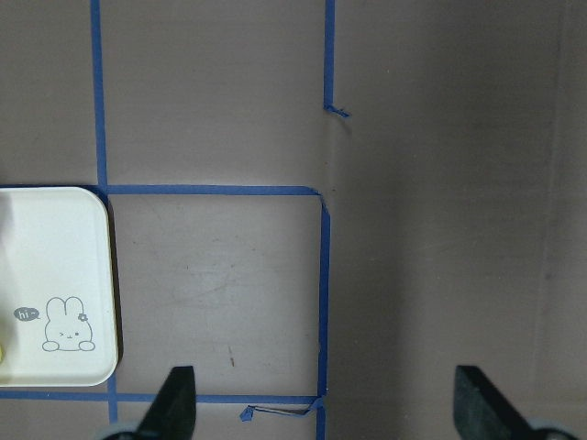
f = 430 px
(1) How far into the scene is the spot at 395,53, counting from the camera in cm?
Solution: 43.9 centimetres
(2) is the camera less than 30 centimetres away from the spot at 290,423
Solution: no
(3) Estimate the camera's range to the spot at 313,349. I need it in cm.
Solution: 48.1 centimetres
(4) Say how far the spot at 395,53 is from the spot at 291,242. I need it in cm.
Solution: 22.6 centimetres
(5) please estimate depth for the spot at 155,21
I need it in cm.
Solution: 43.7 centimetres
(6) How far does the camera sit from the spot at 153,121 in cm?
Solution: 45.0 centimetres
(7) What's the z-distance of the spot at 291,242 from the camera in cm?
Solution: 46.5 centimetres
